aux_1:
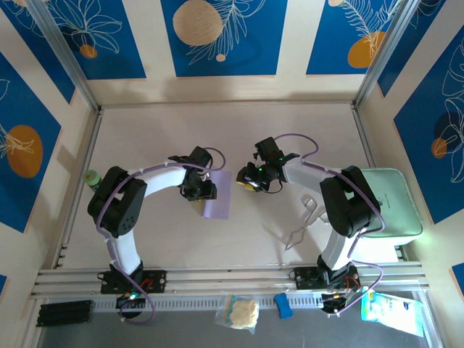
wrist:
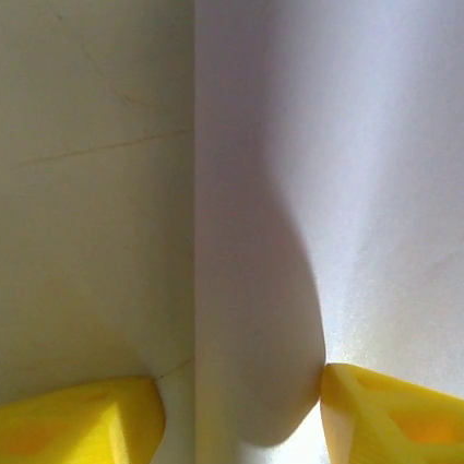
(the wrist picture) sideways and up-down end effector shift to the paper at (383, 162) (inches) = 1.1 right, 1.9 up
